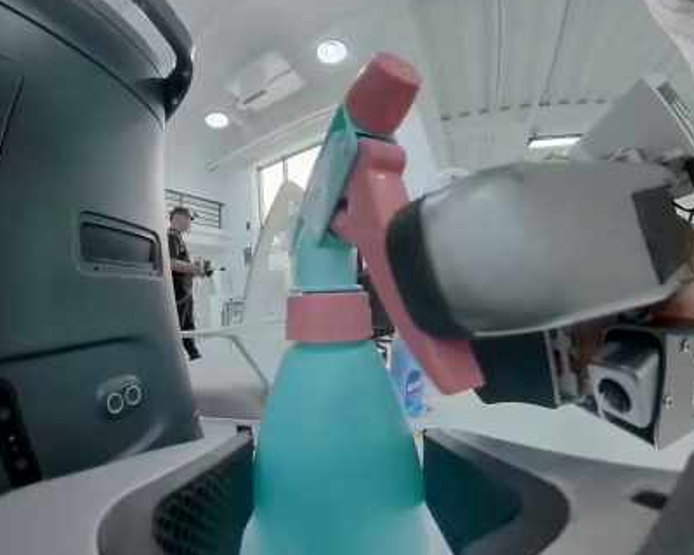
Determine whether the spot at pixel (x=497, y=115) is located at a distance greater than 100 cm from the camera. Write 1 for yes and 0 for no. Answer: 1
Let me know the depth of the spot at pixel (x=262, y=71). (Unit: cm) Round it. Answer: 412 cm.
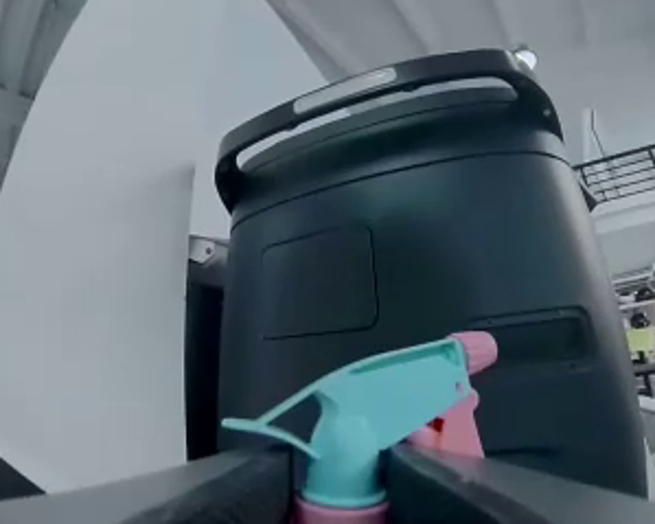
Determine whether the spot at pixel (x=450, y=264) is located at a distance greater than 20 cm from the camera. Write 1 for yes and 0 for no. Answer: 1
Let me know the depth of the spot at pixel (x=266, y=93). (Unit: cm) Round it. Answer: 228 cm.
